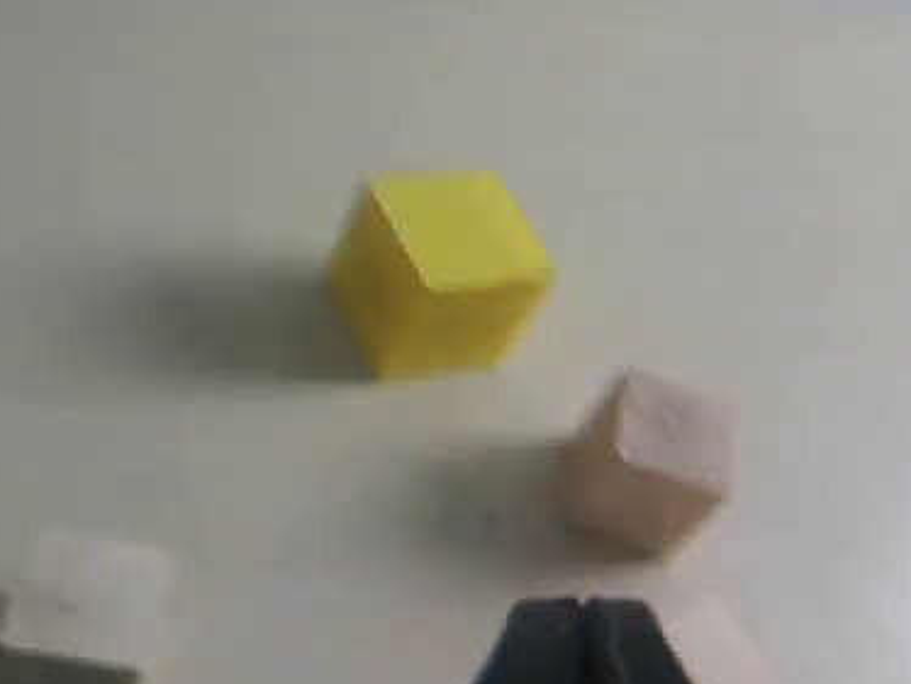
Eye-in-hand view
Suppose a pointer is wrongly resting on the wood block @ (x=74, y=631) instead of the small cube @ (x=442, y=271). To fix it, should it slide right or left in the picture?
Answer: Right
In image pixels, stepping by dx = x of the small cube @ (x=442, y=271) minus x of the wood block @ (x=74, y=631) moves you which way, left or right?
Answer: Right
